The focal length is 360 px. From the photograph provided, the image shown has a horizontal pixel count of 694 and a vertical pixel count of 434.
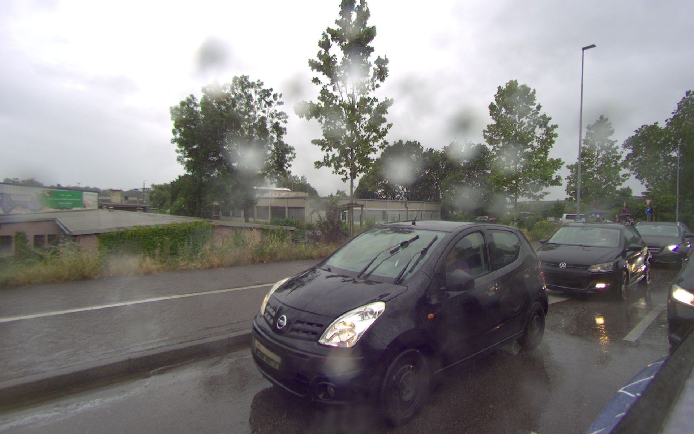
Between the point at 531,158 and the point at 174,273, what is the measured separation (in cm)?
1992

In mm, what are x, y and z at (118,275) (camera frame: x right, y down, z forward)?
(-4300, 1146, 6894)

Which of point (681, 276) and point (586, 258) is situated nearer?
point (681, 276)

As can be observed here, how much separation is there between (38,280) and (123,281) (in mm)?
1369

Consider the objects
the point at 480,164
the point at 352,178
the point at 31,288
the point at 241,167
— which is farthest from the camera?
the point at 480,164

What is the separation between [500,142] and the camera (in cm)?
2051

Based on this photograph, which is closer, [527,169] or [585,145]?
[527,169]

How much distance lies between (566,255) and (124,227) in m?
17.8

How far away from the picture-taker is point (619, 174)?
26.0 metres

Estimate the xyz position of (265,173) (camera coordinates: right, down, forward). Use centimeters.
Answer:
(-877, -437, 4120)

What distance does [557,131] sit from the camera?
19.7 metres

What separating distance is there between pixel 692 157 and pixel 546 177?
47.9 meters

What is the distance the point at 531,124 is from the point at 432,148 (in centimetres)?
5708

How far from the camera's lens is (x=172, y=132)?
99.8ft

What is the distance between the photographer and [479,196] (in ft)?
194

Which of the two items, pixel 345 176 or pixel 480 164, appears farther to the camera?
pixel 480 164

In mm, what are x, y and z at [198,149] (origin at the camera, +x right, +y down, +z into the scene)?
(-11915, -5030, 29791)

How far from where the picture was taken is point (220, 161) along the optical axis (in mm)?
33541

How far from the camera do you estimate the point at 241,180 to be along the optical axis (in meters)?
35.6

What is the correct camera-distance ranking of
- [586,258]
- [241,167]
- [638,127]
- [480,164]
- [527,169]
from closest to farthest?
[586,258]
[527,169]
[241,167]
[638,127]
[480,164]

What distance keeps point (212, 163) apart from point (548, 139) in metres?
27.8

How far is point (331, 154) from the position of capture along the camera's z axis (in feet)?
40.3

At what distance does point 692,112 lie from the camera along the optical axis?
145ft
